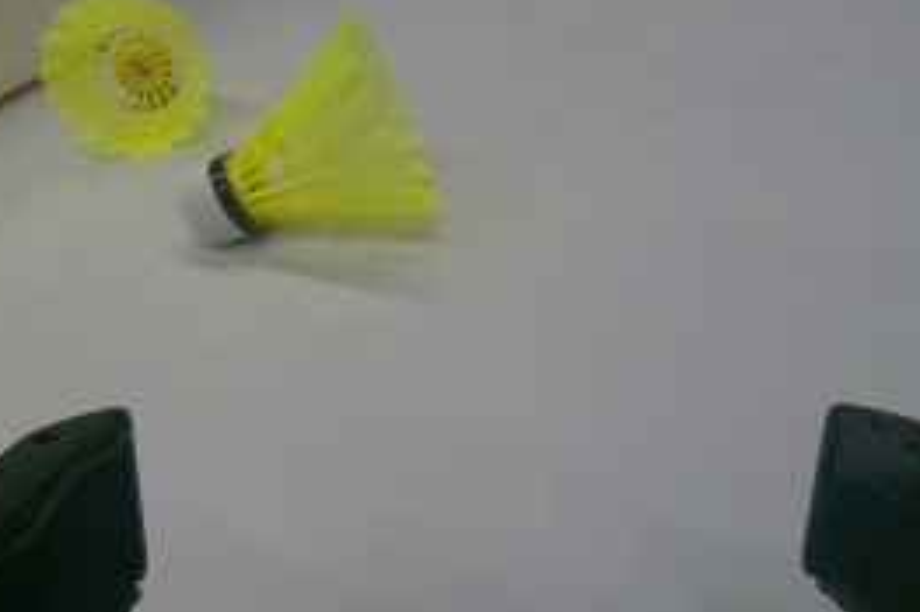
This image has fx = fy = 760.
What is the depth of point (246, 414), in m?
0.198
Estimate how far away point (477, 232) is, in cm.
24.3
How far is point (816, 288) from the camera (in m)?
0.201
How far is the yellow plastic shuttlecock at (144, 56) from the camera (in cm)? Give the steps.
True size ≈ 6.3 cm
Endpoints: (67, 118), (188, 22)
Size in the image = √((188 − 67)² + (118 − 22)²) = 154 px
Depth = focal length × true size / size in the image = 760 × 6.3 / 154 = 31.1 cm
